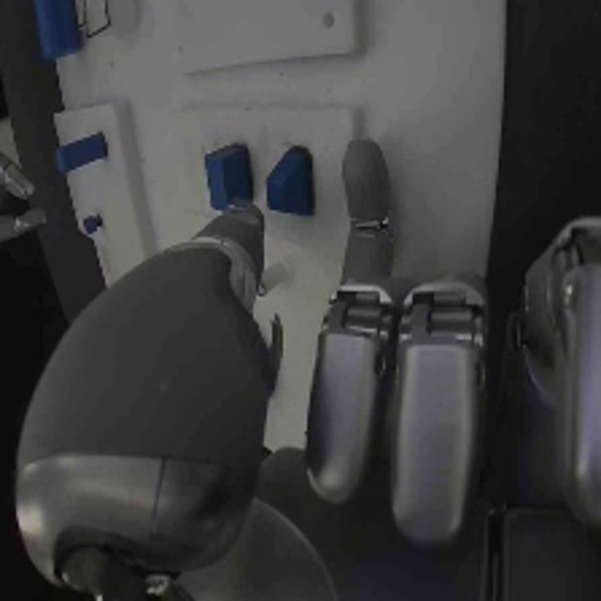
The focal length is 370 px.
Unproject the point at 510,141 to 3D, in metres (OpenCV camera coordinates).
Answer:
(0.069, -0.040, 0.103)

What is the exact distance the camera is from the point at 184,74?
0.18m

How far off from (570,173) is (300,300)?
13.2 cm

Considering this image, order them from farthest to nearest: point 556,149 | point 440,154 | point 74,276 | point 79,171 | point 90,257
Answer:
point 74,276
point 90,257
point 79,171
point 440,154
point 556,149

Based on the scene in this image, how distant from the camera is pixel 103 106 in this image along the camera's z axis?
22.2 centimetres

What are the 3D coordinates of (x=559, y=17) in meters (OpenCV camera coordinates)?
(0.077, -0.064, 0.079)

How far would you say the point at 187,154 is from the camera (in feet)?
0.62

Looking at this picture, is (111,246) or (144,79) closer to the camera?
(144,79)

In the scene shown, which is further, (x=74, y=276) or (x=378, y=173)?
(x=74, y=276)

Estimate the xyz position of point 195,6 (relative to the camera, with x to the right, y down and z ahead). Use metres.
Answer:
(-0.049, -0.108, 0.143)

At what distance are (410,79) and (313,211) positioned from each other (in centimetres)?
5.9

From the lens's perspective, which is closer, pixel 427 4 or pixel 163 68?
pixel 427 4

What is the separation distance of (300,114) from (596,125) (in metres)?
0.10

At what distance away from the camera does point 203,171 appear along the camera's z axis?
18.6 cm

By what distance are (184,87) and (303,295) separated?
11.2cm

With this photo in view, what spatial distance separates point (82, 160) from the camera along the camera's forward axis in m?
0.23

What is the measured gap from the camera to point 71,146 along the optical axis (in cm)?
21.8

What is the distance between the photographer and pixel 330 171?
0.453 feet

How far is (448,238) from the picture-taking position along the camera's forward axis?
5.02 inches

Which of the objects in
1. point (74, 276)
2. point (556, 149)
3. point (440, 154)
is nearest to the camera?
point (556, 149)

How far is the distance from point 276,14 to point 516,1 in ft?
0.28

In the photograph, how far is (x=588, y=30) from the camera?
75 mm

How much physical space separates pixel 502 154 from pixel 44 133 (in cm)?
48.8
